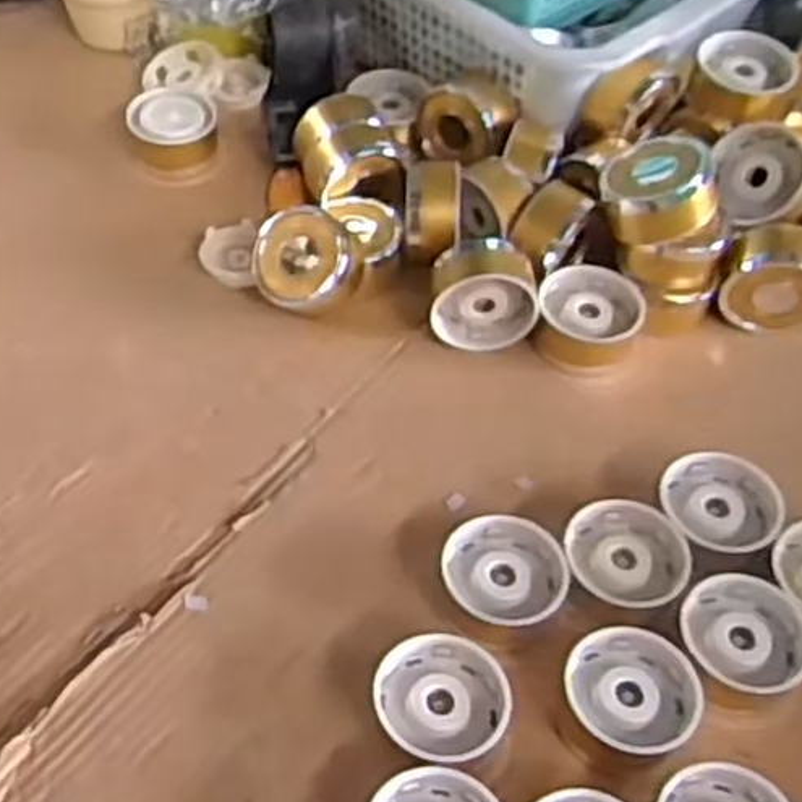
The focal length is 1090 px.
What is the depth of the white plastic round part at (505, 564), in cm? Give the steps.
Edge pixels: (440, 571), (569, 571)
Actual size ≈ 7.4 cm
Size in pixels = 569 - 440 = 129 px
Distance from the camera = focal length * actual size / size in pixels = 1090 * 7.4 / 129 = 62.5 cm
